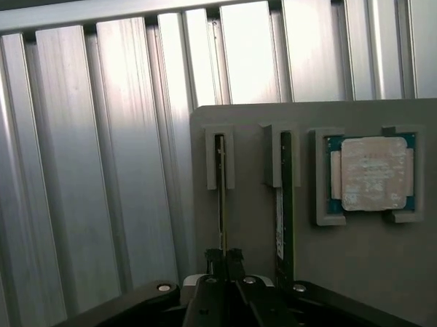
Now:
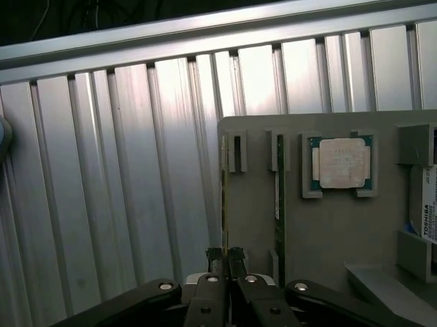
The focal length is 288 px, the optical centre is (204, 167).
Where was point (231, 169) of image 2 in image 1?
[210, 185]
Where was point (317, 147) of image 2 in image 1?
[338, 150]
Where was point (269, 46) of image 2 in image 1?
[265, 2]
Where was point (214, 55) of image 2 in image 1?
[185, 15]
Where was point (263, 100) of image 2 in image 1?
[255, 83]
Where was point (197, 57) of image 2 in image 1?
[160, 16]
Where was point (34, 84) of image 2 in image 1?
out of view
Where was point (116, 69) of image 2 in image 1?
[38, 33]
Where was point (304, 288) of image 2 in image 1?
on the gripper
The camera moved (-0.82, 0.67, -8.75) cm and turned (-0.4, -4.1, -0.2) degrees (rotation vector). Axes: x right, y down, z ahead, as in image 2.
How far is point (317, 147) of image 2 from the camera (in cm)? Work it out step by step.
Match in image 1: (338, 150)
Lens distortion: small
Corrected for the turn = (338, 150) rotated by (0.4, 4.1, 0.2) degrees = (364, 148)
Parallax in x = 364 - 317 = 47 px
Pixels from centre = 364 - 204 = 160 px
Depth = (focal length * move right - pixels from centre * move ahead) / parallax = (288 * (-0.82) - 160 * (-8.75)) / 47 = (-236.16 - (-1400)) / 47 = 1163.84 / 47 = 24.8 cm
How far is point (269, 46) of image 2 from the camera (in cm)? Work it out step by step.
Match in image 1: (265, 2)
Lens distortion: small
Corrected for the turn = (265, 2) rotated by (0.4, 4.1, 0.2) degrees = (288, -3)
Parallax in y = -3 - 46 = -49 px
Pixels from centre = -3 - 167 = -170 px
Depth = (focal length * move down - pixels from centre * move ahead) / parallax = (288 * 0.67 - (-170) * (-8.75)) / (-49) = (192.96 - 1487.5) / (-49) = -1294.54 / (-49) = 26.4 cm
